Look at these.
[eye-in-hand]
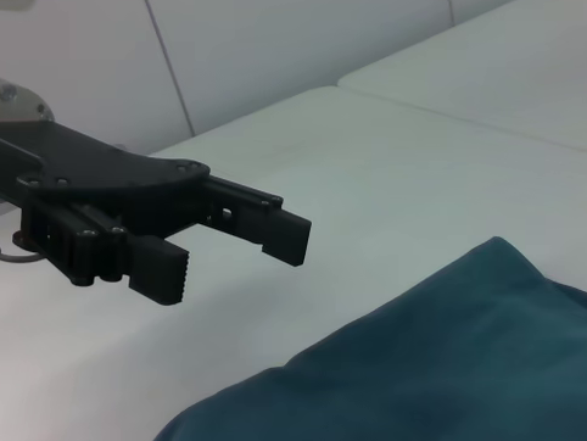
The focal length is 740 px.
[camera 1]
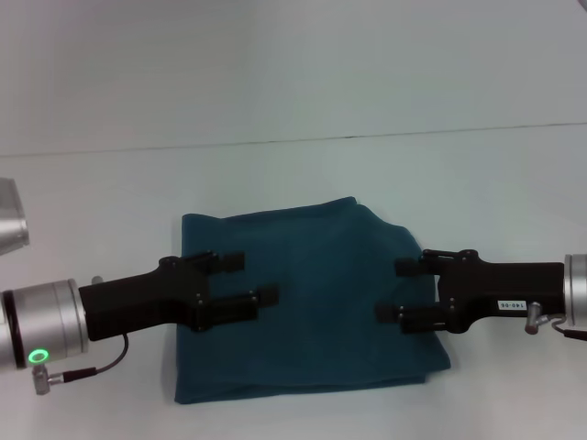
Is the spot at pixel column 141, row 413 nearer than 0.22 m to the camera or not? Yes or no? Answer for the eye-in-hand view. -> no
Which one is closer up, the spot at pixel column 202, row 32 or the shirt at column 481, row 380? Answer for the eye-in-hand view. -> The shirt at column 481, row 380 is closest.
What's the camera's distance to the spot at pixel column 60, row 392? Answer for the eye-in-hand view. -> About 0.469 m.
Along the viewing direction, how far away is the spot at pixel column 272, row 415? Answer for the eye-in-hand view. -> About 0.340 m.
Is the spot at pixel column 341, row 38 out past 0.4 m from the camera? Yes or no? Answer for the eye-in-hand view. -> yes
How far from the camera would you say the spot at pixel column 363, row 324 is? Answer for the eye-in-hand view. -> About 0.420 m.
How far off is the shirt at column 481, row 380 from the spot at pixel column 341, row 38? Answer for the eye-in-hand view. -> roughly 0.696 m
